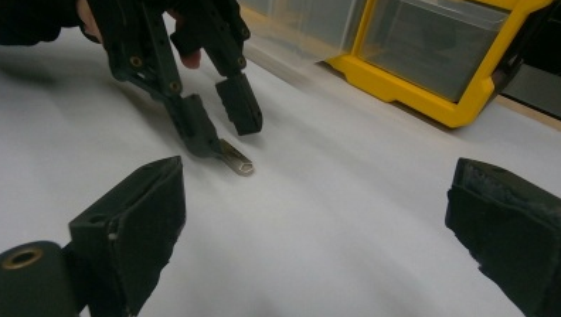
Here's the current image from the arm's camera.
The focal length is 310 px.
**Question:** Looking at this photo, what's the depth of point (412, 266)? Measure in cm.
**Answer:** 16.6 cm.

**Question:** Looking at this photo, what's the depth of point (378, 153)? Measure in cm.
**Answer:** 24.3 cm.

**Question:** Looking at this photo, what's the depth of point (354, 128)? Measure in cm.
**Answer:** 26.8 cm.

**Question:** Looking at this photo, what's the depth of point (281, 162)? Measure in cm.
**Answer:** 21.8 cm.

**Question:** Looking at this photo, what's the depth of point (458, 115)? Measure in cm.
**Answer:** 26.8 cm.

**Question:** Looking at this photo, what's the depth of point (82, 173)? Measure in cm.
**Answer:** 18.4 cm.

